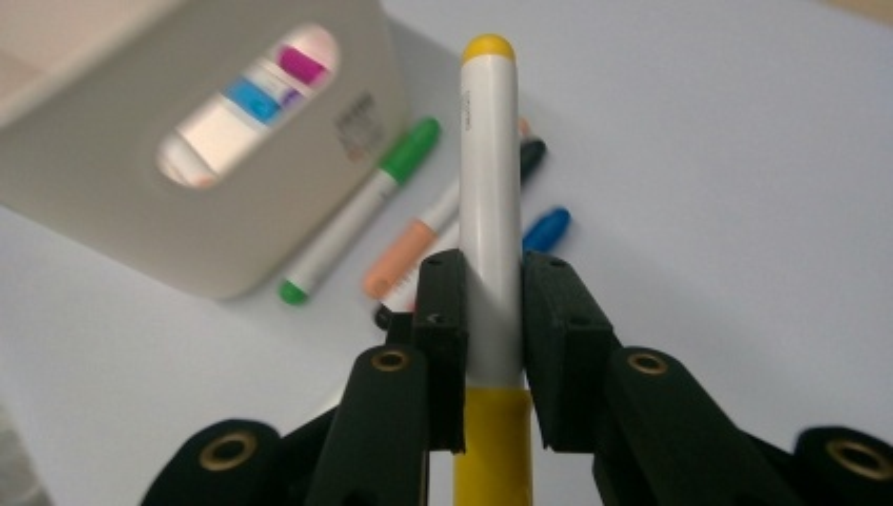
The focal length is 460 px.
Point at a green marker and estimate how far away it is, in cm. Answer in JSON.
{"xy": [310, 266], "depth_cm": 24.5}
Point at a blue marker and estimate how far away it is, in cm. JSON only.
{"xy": [544, 235], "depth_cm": 23.3}
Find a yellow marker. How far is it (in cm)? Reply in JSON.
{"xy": [493, 462], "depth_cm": 8.8}
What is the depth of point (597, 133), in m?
0.271
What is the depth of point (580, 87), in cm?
28.7
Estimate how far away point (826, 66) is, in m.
0.269
